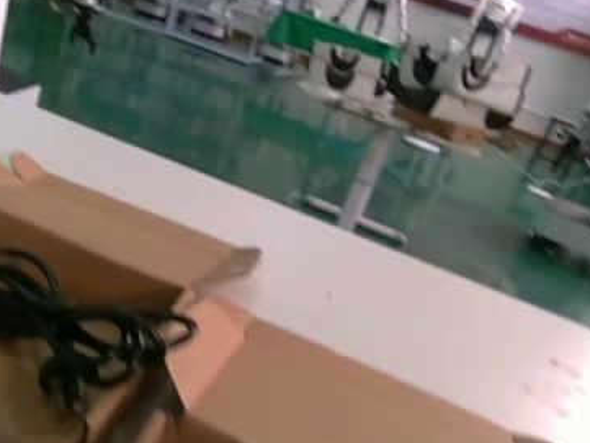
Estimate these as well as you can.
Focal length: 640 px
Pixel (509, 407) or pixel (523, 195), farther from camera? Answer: Pixel (523, 195).
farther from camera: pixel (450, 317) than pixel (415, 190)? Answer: No.
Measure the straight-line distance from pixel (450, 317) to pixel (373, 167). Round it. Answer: Approx. 4 feet.
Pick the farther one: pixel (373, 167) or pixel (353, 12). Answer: Pixel (353, 12).
